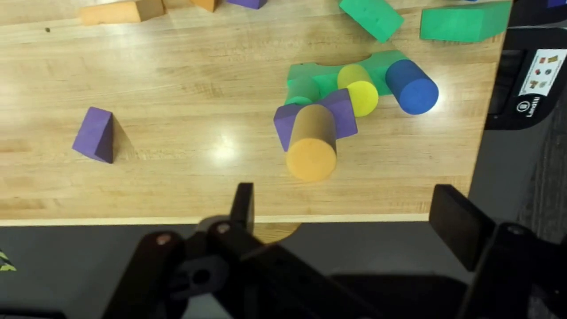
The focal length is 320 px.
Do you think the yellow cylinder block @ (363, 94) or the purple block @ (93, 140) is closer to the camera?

The yellow cylinder block is nearer the lens.

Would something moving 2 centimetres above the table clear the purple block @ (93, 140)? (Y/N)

N

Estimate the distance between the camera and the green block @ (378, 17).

That's 39.3 centimetres.

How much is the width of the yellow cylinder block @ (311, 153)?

I'd estimate 3.4 centimetres.

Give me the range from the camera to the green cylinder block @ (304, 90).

Looks like 35.4 centimetres.

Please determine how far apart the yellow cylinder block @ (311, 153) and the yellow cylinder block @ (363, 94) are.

The distance is about 12.4 centimetres.

